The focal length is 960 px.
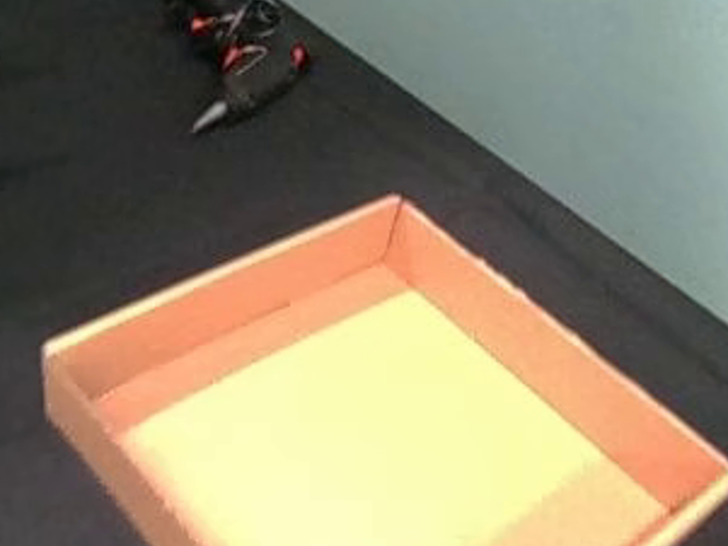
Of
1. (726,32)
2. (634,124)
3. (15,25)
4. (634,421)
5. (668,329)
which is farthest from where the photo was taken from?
(634,124)

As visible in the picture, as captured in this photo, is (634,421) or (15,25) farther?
(15,25)

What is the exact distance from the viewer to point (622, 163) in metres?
0.872

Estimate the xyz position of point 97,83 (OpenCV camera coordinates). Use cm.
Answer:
(-16.4, -11.7, 57.4)

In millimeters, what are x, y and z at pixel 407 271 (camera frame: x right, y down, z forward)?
(21, 0, 493)

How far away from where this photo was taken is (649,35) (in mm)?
813

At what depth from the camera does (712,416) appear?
47.9cm

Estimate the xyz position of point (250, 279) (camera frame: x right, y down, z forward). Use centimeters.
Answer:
(-5.2, 0.3, 43.1)

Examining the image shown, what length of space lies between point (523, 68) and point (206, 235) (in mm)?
510

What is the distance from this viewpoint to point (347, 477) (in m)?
0.397

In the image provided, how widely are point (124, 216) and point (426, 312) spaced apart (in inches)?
6.43

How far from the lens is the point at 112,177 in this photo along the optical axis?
0.510 m

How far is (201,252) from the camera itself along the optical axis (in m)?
0.482

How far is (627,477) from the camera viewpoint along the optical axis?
436 mm

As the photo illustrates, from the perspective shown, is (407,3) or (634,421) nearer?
(634,421)

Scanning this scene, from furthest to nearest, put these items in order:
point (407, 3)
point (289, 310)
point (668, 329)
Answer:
1. point (407, 3)
2. point (668, 329)
3. point (289, 310)

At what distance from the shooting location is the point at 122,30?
0.626 m

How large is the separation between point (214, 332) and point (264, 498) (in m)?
0.088

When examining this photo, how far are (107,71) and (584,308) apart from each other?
31.7 cm

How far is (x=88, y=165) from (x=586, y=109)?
0.510 meters

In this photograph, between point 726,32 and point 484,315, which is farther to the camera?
point 726,32

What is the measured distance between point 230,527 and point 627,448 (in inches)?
7.12

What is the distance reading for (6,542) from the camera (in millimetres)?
337
